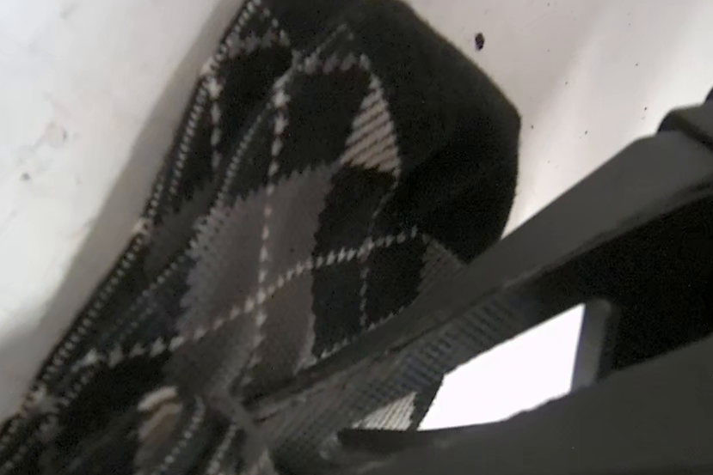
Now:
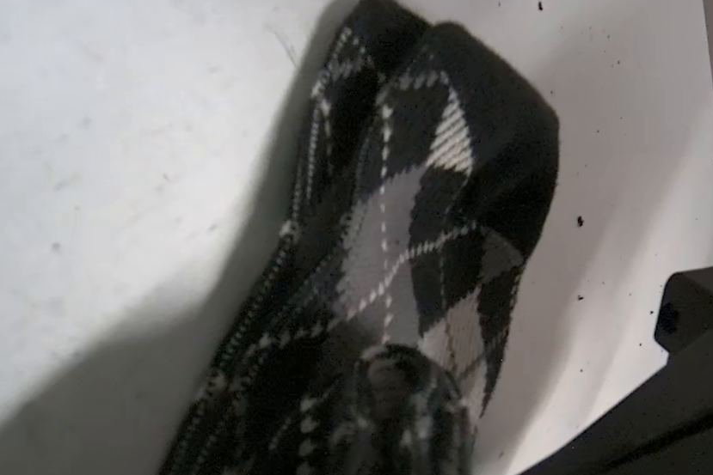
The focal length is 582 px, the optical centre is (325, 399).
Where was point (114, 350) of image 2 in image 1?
moved
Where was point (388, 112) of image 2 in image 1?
moved
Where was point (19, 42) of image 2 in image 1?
out of view
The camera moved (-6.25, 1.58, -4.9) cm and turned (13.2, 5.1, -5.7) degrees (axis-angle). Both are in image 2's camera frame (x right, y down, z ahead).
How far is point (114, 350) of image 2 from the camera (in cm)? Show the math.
Match in image 1: it moved, so can't triangulate
Depth by eye ≈ 8.4 cm
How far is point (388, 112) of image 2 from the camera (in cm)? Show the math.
Match in image 1: it moved, so can't triangulate
Depth by eye ≈ 10.7 cm
